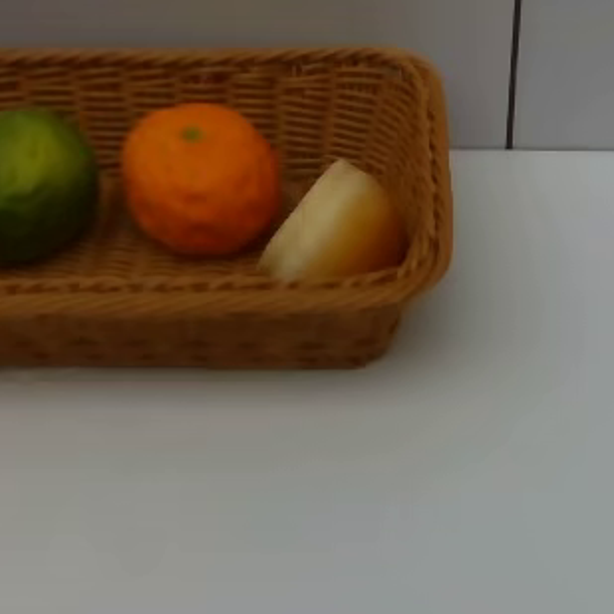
I want to know how far the orange at x=197, y=167 is from the tan basket at x=114, y=301.
(A) 2.0 in
(B) 4.0 in
Answer: (B)
what is distance of the green fruit at x=12, y=181 to the camera
(A) 20.7 in
(B) 43.7 in
Answer: (A)
Quick one: depth of the orange at x=197, y=167?
(A) 32.9 in
(B) 21.4 in
Answer: (B)
